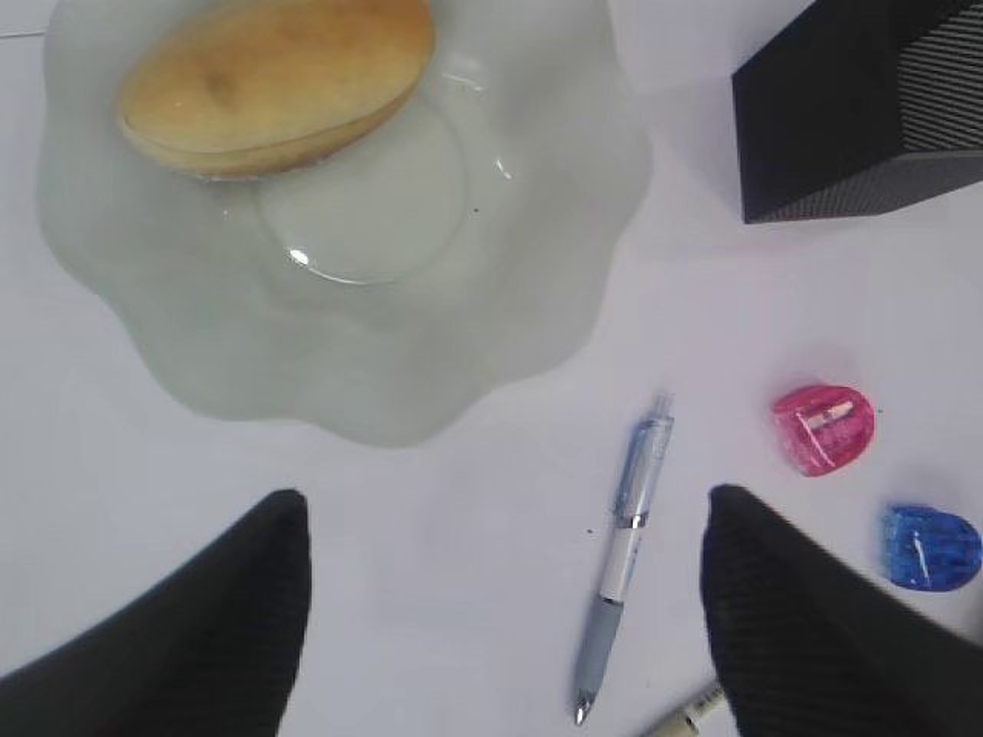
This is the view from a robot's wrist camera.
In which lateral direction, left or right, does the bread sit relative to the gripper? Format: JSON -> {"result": "left"}
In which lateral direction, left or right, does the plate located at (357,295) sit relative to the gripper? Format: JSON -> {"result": "left"}
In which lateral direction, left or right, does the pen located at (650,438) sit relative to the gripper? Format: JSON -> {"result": "right"}
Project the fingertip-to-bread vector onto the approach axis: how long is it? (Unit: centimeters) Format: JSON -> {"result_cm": 17.0}
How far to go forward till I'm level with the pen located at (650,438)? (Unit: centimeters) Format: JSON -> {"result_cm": 19.4}
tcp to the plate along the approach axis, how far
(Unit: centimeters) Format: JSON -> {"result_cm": 20.4}
